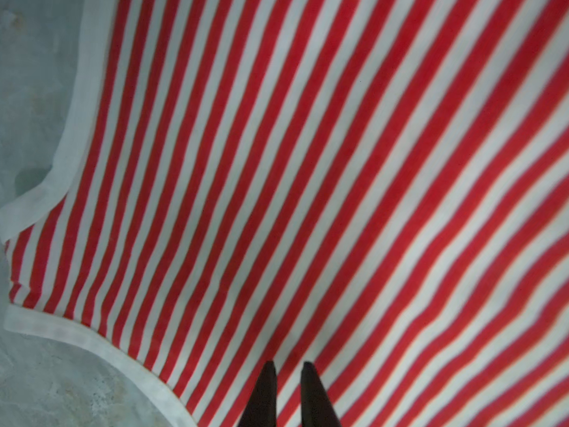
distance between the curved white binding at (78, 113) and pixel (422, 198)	14.0 centimetres
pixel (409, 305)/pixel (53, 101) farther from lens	pixel (53, 101)
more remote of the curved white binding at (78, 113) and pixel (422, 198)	the curved white binding at (78, 113)
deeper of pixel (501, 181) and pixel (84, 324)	pixel (84, 324)
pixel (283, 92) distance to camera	8.9 centimetres
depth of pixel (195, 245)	11.2 centimetres
